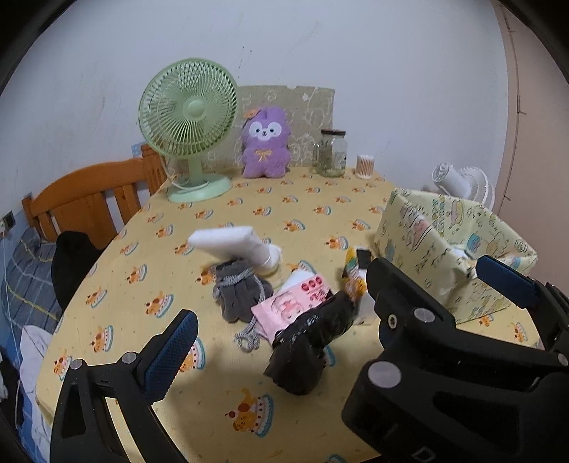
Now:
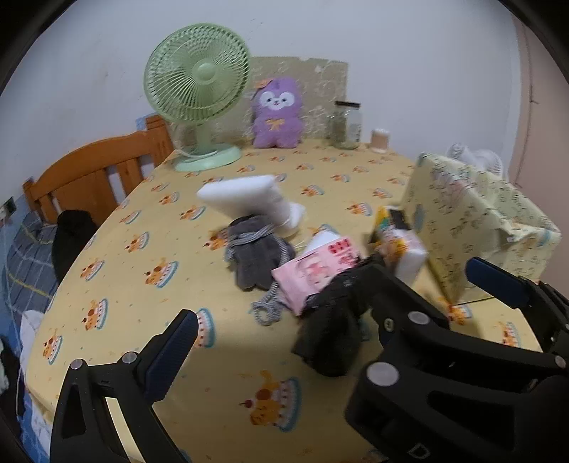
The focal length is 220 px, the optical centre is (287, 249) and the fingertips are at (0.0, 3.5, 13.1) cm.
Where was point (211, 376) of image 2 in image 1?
[202, 392]
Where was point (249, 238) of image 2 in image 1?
[231, 281]
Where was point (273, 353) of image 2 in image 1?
[251, 375]
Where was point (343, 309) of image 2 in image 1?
[303, 343]
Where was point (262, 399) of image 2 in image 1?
[242, 411]
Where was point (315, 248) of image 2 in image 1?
[289, 287]
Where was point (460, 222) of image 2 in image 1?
[422, 260]
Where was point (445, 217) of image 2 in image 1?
[411, 254]
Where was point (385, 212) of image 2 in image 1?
[354, 252]
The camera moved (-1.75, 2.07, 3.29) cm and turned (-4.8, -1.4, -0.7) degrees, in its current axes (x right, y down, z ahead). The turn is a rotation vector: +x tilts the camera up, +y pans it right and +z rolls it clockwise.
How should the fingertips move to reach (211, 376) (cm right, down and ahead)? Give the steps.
Match in image 1: (202, 392)
Lens distortion: too large to triangulate
Depth: about 12.6 cm
Right of the camera: about -5.2 cm
Down from the camera: about 8.8 cm
From the fingertips = (right, down, depth) - fingertips = (-5.2, 8.8, 12.6) - (0.0, 3.5, 13.1) = (-5.2, 5.3, -0.5) cm
Would the fingertips close on that exact spot? no
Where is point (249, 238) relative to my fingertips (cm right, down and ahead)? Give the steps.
Match in image 1: (231, 281)
Lens distortion: small
Corrected for the turn = (231, 281) rotated by (4.8, 1.4, 0.7) degrees = (237, 262)
Parallax in y = 262 - 238 = 24 px
Pixels from centre = 262 - 249 = 13 px
Depth = (focal length * move down - pixels from centre * move ahead) / parallax = (220 * 2.07 - 13 * 3.29) / 24 = (455.4 - 42.77) / 24 = 412.63 / 24 = 17.2 cm
Right of the camera = (x - centre x) * depth / focal length = (249 - 287) * 17.2 / 220 = -3.0 cm
Down from the camera = (y - centre y) * depth / focal length = (238 - 249) * 17.2 / 220 = -0.9 cm
From the fingertips = (right, down, depth) - fingertips = (-3.0, -0.9, 17.2) - (0.0, 3.5, 13.1) = (-3.0, -4.4, 4.1) cm
Would the fingertips close on that exact spot? no
